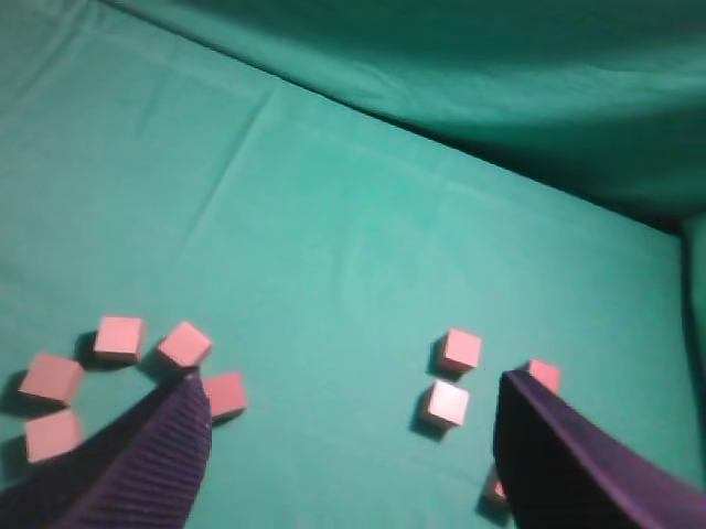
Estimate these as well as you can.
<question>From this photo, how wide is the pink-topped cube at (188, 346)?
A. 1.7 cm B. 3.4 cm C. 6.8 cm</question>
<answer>B. 3.4 cm</answer>
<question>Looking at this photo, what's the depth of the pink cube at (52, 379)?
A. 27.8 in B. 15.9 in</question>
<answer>B. 15.9 in</answer>
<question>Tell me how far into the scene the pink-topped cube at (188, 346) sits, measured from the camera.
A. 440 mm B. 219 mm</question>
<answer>A. 440 mm</answer>
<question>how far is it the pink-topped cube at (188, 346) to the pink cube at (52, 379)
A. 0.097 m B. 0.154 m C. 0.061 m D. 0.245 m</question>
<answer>A. 0.097 m</answer>
